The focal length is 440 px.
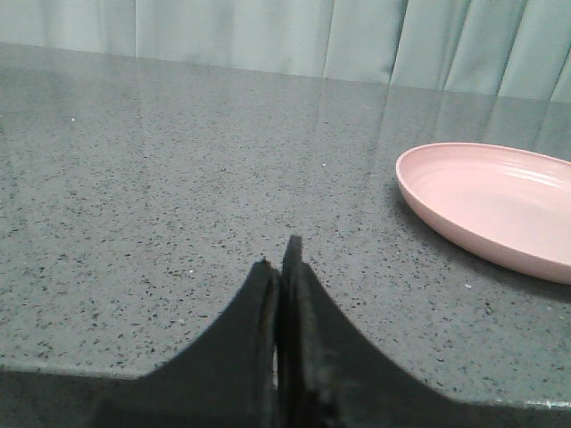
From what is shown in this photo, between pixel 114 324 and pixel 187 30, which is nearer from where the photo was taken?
pixel 114 324

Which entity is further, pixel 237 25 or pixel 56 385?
pixel 237 25

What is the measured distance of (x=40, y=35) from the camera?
2.396ft

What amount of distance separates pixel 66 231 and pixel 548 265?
0.909 feet

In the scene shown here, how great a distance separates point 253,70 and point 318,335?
27.91 inches

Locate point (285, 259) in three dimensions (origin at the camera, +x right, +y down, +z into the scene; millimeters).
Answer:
(0, 18, 124)

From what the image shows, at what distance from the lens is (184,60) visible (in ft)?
2.443

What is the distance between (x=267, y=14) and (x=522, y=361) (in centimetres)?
64.6

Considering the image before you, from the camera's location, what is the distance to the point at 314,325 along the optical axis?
84mm

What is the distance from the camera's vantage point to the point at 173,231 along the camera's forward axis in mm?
276

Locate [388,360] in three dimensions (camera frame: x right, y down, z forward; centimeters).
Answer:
(1.7, 2.8, 7.4)

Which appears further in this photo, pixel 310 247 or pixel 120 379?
pixel 310 247

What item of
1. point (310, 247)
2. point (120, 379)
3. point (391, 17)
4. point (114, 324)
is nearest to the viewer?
point (120, 379)

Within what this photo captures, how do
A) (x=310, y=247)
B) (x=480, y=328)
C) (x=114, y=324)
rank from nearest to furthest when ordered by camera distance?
(x=114, y=324) → (x=480, y=328) → (x=310, y=247)

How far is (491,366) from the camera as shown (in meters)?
0.202

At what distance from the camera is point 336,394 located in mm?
61

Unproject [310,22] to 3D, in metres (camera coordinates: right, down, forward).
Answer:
(0.040, -0.280, 0.719)

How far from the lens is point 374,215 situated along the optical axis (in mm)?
322

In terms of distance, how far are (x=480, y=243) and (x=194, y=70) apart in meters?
0.557

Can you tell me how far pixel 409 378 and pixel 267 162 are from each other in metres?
0.330

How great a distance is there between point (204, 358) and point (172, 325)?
0.471ft

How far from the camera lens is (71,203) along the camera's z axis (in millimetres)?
294

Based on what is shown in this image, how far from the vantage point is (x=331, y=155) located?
16.67 inches
